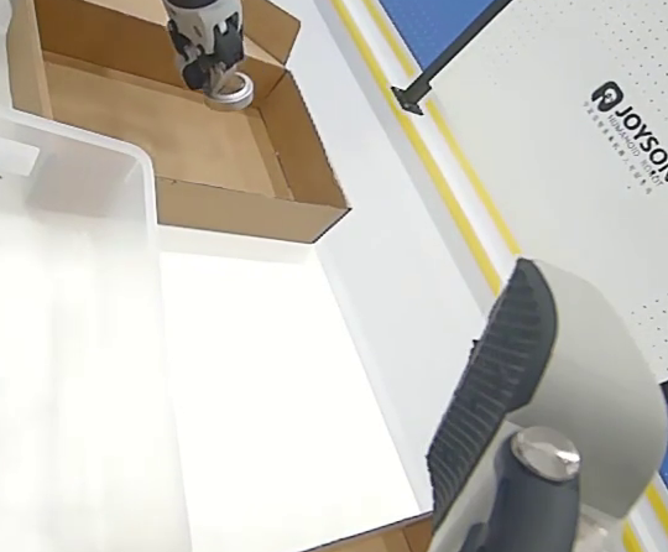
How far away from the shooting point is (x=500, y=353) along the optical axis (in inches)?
3.94

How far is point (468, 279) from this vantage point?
84.77 inches

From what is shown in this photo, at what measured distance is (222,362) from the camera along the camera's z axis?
498mm

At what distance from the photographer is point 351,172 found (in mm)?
1992

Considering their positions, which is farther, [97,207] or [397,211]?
[397,211]

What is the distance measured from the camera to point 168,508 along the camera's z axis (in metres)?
0.32

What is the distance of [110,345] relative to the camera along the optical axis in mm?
416

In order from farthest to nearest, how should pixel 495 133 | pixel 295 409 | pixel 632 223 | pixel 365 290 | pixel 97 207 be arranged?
pixel 495 133 → pixel 632 223 → pixel 365 290 → pixel 295 409 → pixel 97 207

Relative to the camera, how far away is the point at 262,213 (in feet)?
1.93

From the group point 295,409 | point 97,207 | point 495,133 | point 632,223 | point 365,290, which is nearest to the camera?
point 97,207

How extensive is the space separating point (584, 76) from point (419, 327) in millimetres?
982

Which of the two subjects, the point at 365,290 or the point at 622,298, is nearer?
the point at 365,290

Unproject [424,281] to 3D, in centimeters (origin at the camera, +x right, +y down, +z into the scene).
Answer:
(26.4, 3.8, 194.9)

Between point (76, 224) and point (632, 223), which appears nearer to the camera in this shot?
point (76, 224)

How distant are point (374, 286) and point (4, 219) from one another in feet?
4.54

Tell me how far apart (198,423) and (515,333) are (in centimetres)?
39.4

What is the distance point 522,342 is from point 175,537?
273mm

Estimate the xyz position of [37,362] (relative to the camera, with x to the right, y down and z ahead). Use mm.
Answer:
(-205, 65, 390)

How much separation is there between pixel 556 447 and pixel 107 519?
14.21 inches

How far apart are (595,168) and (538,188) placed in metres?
0.19

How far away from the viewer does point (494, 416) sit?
0.09 m

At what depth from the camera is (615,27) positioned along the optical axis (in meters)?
1.96

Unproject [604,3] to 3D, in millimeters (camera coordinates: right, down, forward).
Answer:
(847, -847, 1981)
